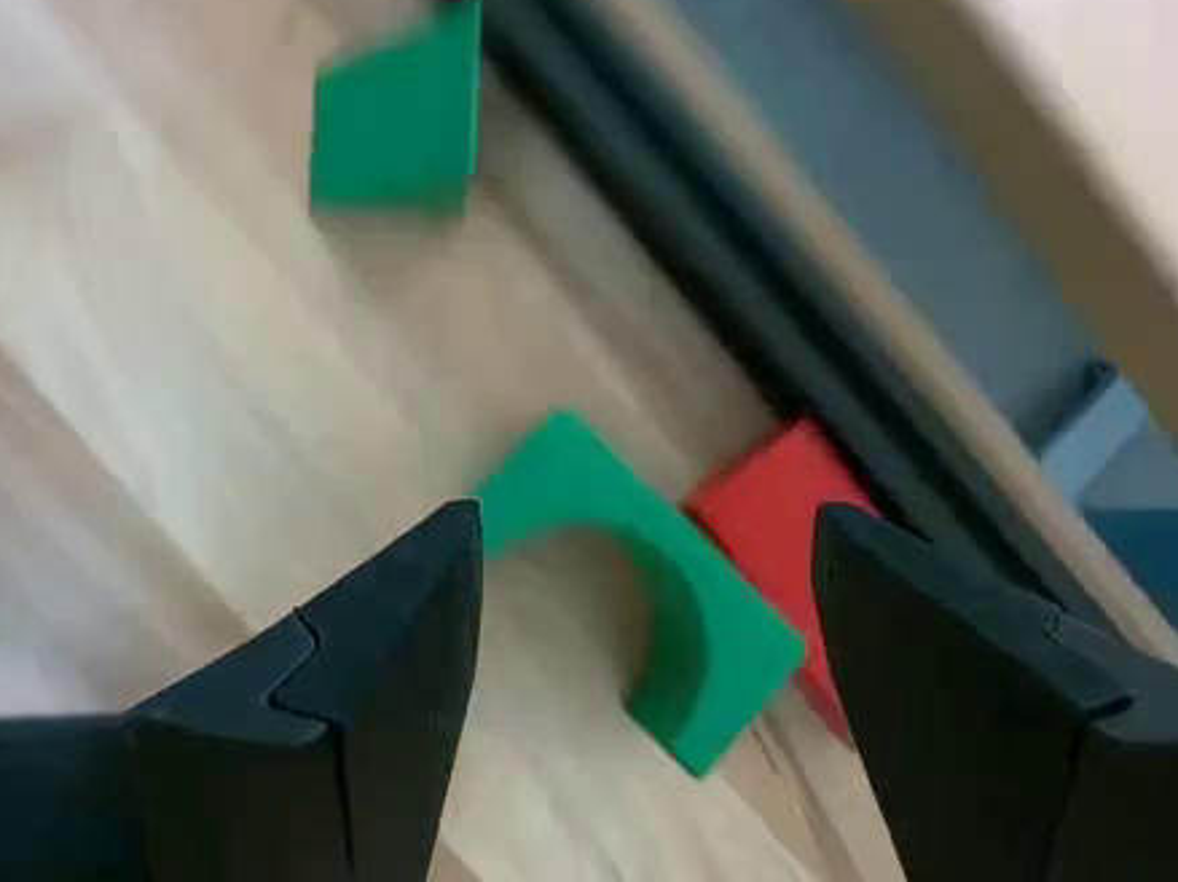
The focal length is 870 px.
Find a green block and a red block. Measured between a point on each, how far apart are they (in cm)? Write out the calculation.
Green block: pixel (395, 92), depth ≈ 16.1 cm
Red block: pixel (755, 505), depth ≈ 17.1 cm
Offset across the image ≈ 10.4 cm
Depth offset = 17.1 - 16.1 = 1.0 cm
Distance = √(offset across the image² + depth offset²) = √(10.4² + 1.0²) = 10.4 cm
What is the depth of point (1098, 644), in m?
0.069
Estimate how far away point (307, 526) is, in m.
0.162
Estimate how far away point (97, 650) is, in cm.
15.2
